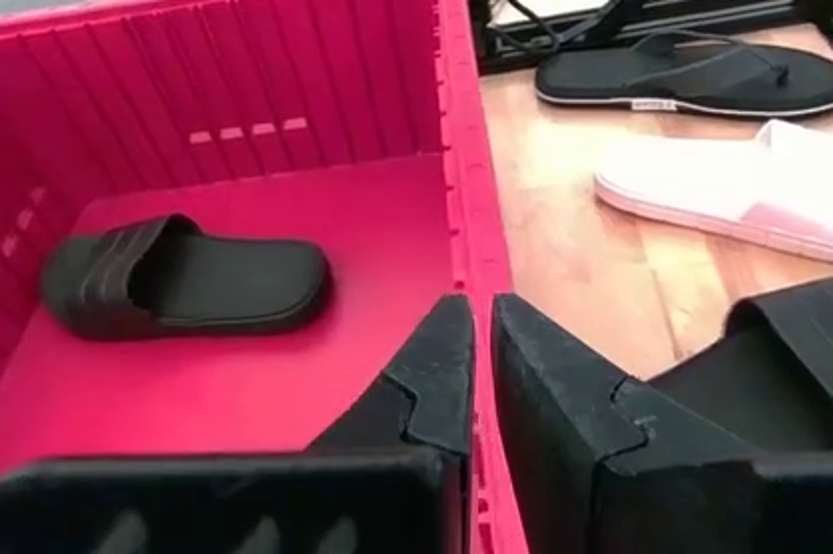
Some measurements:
How far should you strafe to line up with the pale pink slide in centimetres?
27.4 cm right
how much further does the gripper need to advance to be level with the pale pink slide
Measure in centimetres.
33.9 cm
